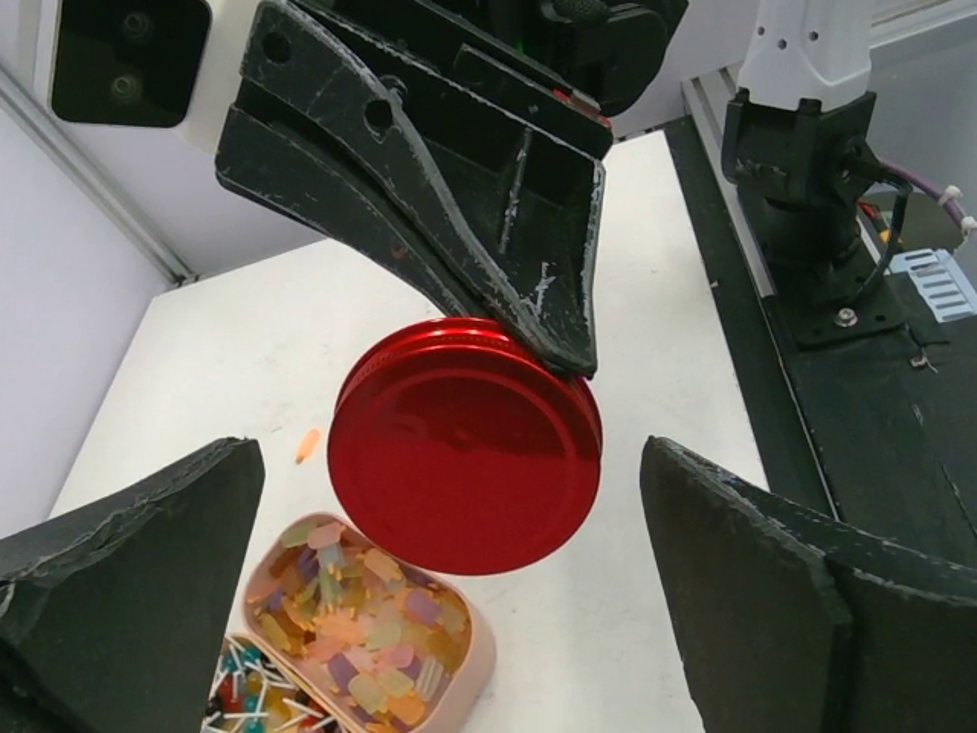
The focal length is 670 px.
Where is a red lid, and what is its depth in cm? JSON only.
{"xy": [464, 442], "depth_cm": 15.1}
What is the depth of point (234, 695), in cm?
46.2
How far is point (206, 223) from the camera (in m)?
0.890
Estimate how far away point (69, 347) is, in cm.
77.1
